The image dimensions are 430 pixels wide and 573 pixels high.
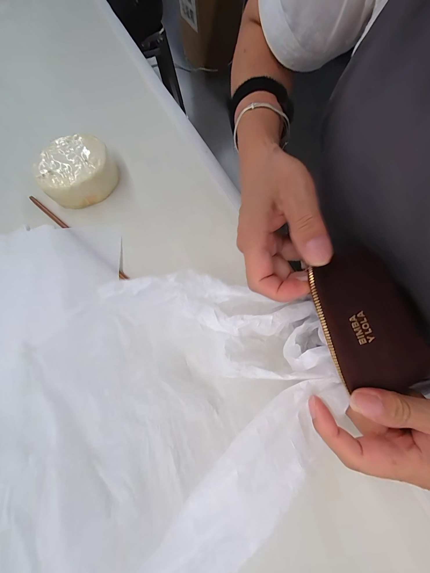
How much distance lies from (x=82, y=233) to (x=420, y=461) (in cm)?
35.9

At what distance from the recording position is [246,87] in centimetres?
23.8

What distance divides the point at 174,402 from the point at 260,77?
0.32 meters

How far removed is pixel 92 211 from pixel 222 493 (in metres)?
0.32

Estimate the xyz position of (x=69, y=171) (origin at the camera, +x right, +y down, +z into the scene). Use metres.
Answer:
(-0.180, -0.141, 0.284)

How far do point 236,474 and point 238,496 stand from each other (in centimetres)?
1.0

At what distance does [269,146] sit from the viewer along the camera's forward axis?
0.622 feet

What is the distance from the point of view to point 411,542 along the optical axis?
0.661ft

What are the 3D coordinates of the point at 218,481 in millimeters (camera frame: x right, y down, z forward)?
(2, 113, 134)

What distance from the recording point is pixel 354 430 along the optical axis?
160mm

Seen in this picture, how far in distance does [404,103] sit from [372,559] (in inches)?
13.54

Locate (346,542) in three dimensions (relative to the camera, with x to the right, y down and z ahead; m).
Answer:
(0.120, 0.233, 0.210)

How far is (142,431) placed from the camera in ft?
0.53

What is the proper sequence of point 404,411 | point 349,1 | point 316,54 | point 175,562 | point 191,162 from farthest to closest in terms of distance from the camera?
point 191,162, point 316,54, point 349,1, point 404,411, point 175,562

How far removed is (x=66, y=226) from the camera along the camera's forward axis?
29.1 cm

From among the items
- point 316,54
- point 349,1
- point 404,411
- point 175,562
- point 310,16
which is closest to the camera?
point 175,562

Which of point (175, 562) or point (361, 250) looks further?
point (361, 250)

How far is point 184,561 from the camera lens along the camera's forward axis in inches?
4.72

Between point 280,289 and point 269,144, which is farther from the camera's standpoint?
point 269,144

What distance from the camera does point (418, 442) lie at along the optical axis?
14.2cm

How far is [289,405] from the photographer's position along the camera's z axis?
16.3 centimetres

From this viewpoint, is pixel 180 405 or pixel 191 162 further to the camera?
pixel 191 162

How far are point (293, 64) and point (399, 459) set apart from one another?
13.31 inches
